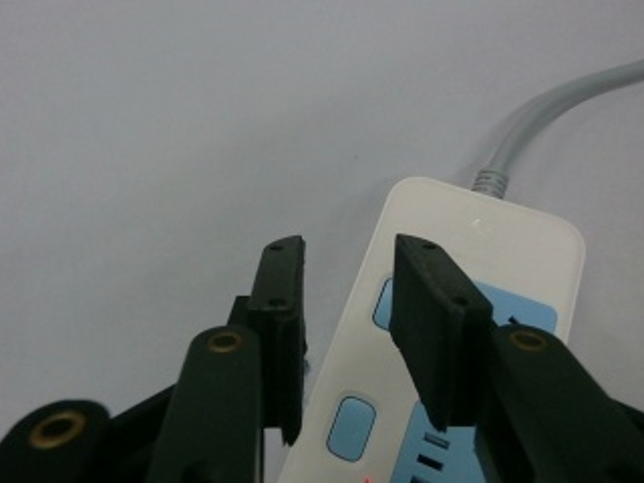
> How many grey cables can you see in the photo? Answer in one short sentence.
There is one grey cable.
> Estimate the distance that separates point [433, 41] and point [254, 323]. (in m) Roughly is fine. Leave out the unit.
0.20
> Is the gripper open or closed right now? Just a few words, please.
It is open.
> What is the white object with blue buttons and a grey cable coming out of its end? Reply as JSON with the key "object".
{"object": "power strip"}
> Let me know the depth of point [246, 95]. (in m) Roughly is fine. Leave out the unit.
0.22
> For this image, determine the depth of the power strip at [479, 250]. (in m) Roughly is fine. Leave out the unit.
0.15
